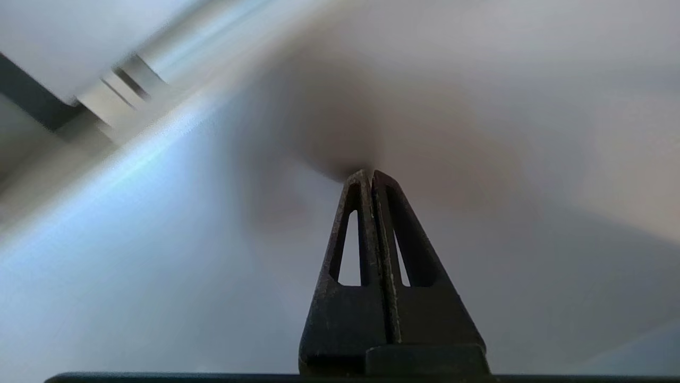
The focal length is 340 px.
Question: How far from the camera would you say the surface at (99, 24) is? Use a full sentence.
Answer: The distance from the camera to the surface at (99, 24) is 238 millimeters.

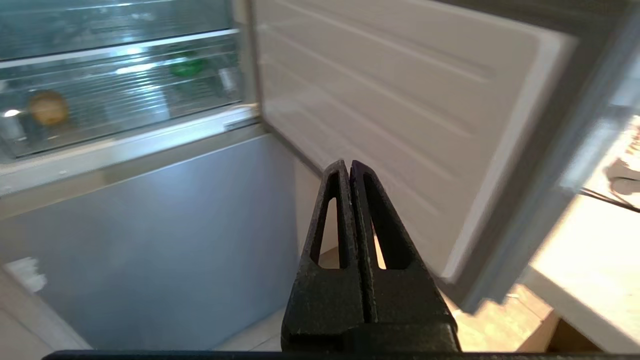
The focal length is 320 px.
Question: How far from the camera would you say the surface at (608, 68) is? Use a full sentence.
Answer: The distance from the camera to the surface at (608, 68) is 215 millimeters.

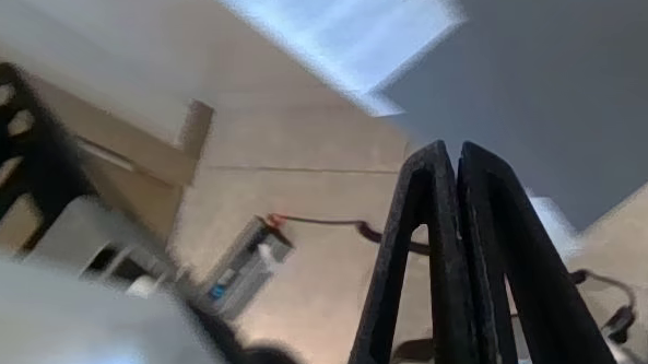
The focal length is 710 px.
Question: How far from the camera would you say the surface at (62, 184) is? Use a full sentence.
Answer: The distance from the camera to the surface at (62, 184) is 563 millimeters.

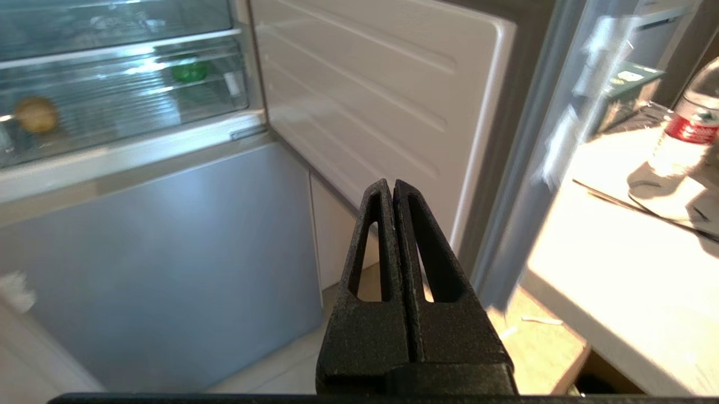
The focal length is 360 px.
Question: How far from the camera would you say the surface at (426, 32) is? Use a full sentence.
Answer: The distance from the camera to the surface at (426, 32) is 330 millimeters.

